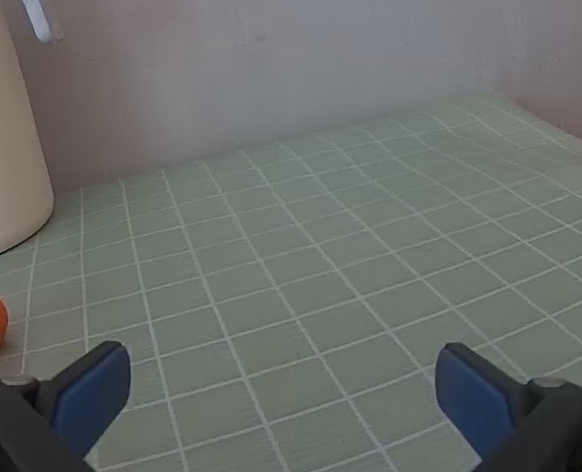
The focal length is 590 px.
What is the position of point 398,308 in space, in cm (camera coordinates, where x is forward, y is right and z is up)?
(30.1, 5.5, -3.8)

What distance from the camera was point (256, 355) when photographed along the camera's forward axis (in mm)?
282

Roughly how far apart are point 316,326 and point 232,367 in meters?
0.049

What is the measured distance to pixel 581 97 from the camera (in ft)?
2.162

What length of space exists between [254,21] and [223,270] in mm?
269

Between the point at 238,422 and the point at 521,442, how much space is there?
18.4cm

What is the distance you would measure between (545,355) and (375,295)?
0.324 ft

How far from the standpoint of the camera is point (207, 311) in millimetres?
321

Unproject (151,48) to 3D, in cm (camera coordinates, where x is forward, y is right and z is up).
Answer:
(49.9, -12.4, 16.6)

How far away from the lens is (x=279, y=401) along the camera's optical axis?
251 millimetres

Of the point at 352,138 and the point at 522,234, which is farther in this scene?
the point at 352,138

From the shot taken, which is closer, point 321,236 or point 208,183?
point 321,236

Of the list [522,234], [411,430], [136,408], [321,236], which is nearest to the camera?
[411,430]

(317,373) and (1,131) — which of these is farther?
(1,131)

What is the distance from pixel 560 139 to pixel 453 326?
0.297 metres

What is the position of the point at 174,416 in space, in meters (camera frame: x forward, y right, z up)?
(0.249, -0.051, -0.080)

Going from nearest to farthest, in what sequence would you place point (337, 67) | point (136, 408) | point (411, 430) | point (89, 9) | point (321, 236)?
point (411, 430), point (136, 408), point (321, 236), point (89, 9), point (337, 67)

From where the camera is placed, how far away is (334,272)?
34.1cm

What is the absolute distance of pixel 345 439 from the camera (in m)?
0.227

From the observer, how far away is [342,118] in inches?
22.74

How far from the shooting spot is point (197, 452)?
0.751 ft

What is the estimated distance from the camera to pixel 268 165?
19.39 inches

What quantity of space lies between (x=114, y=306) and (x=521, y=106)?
45.3 cm
